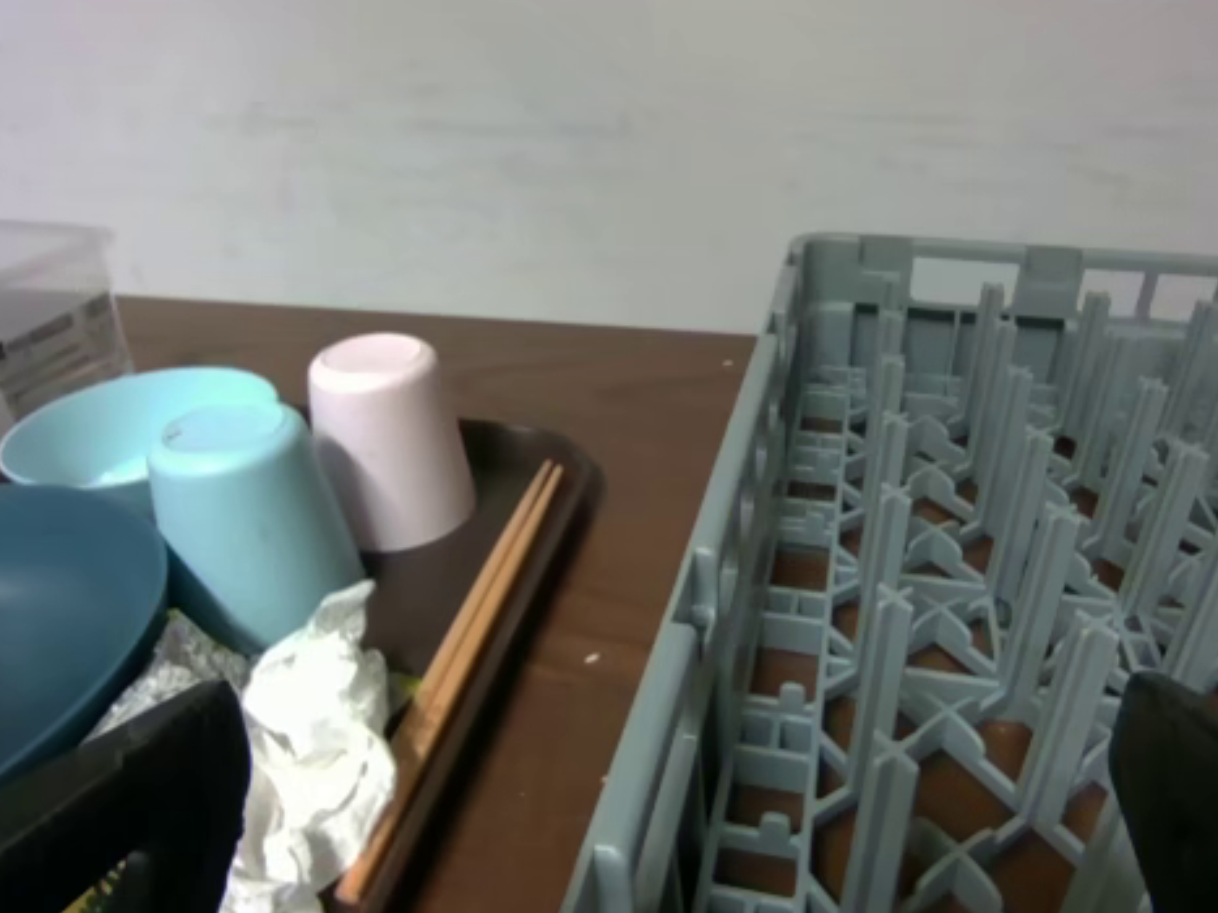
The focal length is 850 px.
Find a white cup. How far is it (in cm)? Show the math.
Position in the image: (382, 416)
Opposite edges: (356, 336), (419, 543)
Size in pixels = √((419 - 356)² + (543 - 336)²) = 216 px
Real size ≈ 9.9 cm
Depth = focal length × real size / size in pixels = 850 × 9.9 / 216 = 39.0 cm
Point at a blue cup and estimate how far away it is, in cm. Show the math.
Position in the image: (249, 509)
Opposite edges: (172, 553), (326, 489)
Size in pixels = √((326 - 172)² + (553 - 489)²) = 167 px
Real size ≈ 5.8 cm
Depth = focal length × real size / size in pixels = 850 × 5.8 / 167 = 29.5 cm
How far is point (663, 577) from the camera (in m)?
0.381
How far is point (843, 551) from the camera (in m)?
0.381
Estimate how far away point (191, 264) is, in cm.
66.8
